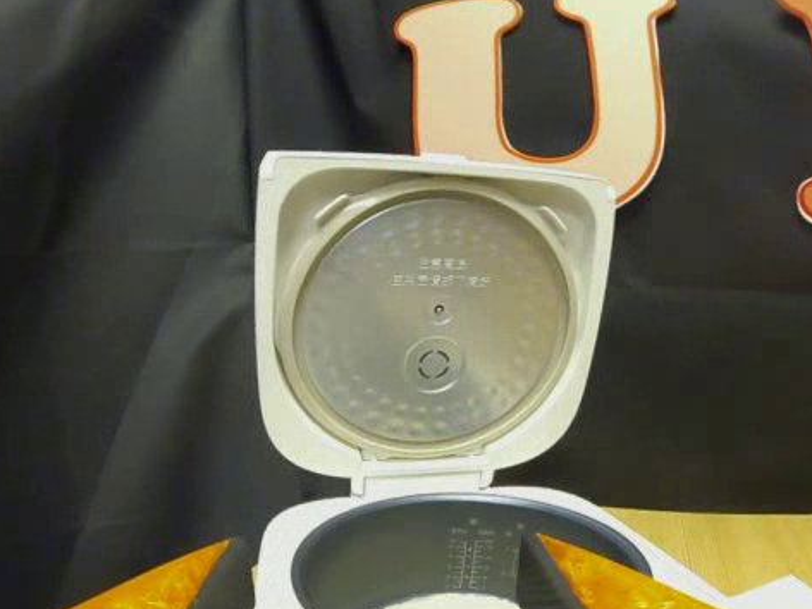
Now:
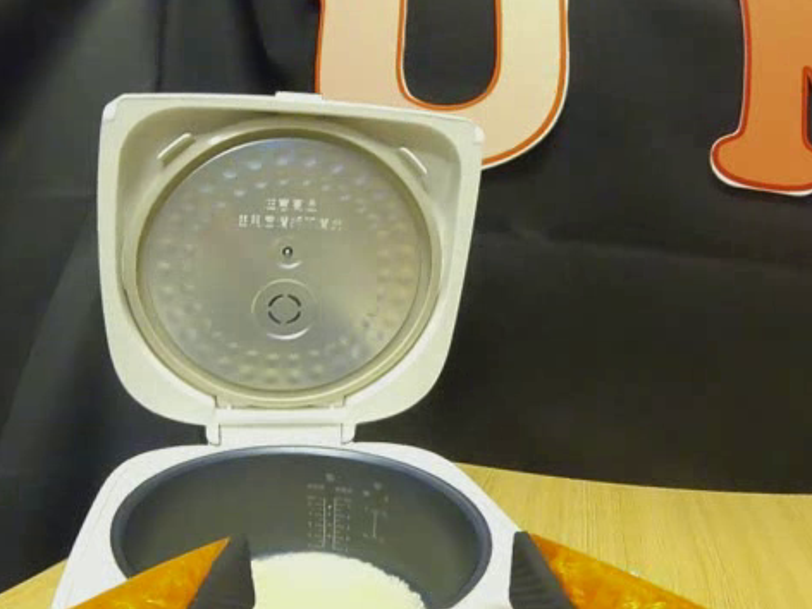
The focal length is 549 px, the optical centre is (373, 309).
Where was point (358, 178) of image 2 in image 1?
[504, 236]
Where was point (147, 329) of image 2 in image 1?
[298, 388]
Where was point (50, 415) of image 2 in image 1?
[147, 466]
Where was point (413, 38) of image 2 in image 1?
[510, 90]
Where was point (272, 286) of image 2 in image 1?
[423, 343]
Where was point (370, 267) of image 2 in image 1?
[515, 322]
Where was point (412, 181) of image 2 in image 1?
[552, 238]
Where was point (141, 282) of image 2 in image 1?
[295, 343]
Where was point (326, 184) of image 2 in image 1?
[475, 244]
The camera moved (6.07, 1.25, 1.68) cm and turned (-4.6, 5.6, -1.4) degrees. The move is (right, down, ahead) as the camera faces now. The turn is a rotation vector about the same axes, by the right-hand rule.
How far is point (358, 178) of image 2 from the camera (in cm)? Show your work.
In image 1: (504, 236)
Lens distortion: too large to triangulate
Depth by eye ≈ 32.4 cm
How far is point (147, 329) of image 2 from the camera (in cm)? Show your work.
In image 1: (298, 388)
Lens distortion: too large to triangulate
Depth by eye ≈ 32.8 cm
